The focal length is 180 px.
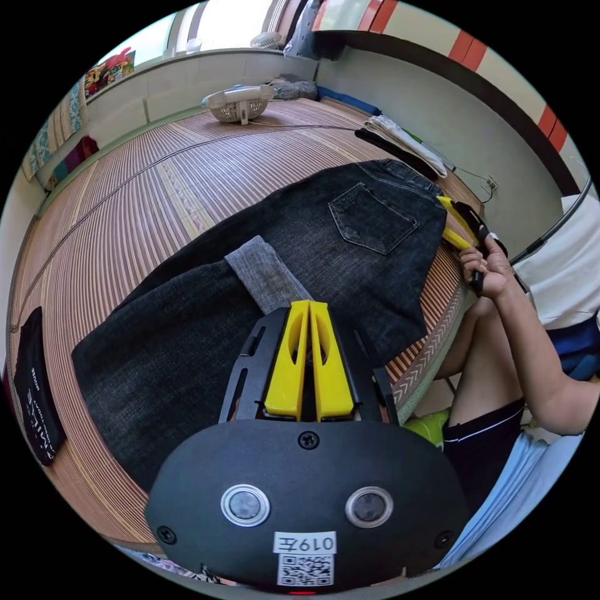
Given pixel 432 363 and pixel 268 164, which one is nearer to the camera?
pixel 432 363

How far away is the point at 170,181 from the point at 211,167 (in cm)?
11.5

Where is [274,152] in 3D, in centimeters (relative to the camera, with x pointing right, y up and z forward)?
(-8.1, 44.5, 42.0)

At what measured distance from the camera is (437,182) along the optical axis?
587 mm

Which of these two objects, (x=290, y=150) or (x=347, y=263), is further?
(x=290, y=150)

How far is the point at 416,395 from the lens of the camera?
0.26 m

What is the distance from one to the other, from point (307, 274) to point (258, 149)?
486 mm

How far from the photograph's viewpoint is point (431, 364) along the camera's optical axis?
0.28 m

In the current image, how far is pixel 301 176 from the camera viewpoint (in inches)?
14.97

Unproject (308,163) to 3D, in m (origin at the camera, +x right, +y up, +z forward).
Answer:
(0.021, 0.390, 0.414)

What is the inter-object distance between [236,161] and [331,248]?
0.39 meters

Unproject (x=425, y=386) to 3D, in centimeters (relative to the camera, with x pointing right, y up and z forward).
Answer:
(25.2, -17.4, 27.3)

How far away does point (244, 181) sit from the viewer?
0.34 metres

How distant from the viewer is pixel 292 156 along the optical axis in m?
0.42

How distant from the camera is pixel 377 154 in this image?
1.831 ft

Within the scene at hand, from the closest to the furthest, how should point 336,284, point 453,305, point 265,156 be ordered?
point 336,284
point 453,305
point 265,156

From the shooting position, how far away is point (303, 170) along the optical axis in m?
0.39

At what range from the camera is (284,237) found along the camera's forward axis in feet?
0.88

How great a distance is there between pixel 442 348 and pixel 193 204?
0.61 m

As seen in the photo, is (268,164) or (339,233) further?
(268,164)

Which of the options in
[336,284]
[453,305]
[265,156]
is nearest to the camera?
[336,284]

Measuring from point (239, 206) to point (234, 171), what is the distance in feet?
0.52

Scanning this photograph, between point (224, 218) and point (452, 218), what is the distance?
75.0cm
